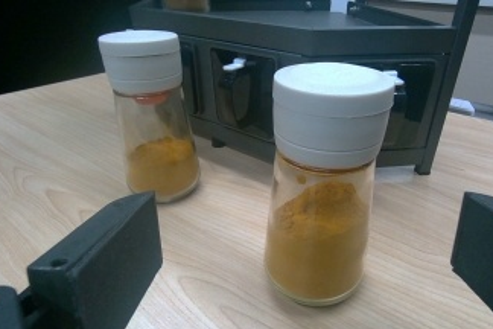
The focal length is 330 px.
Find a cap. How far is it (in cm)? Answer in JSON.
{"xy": [140, 52], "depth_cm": 25.5}
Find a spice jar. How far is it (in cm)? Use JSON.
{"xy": [333, 96], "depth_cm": 15.5}
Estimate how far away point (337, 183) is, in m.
0.186
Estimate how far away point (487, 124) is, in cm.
52.1
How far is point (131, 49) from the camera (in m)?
0.253
